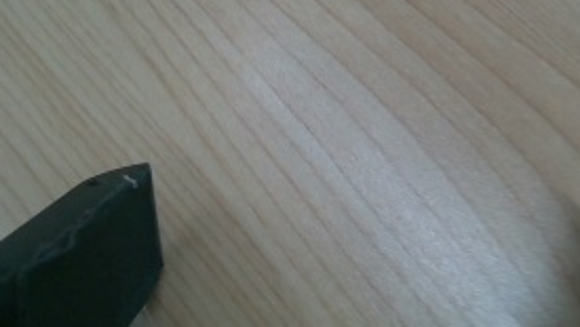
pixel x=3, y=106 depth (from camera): 12.1 centimetres
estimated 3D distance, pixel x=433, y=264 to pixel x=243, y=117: 5.6 centimetres
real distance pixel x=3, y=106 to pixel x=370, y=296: 10.1 centimetres
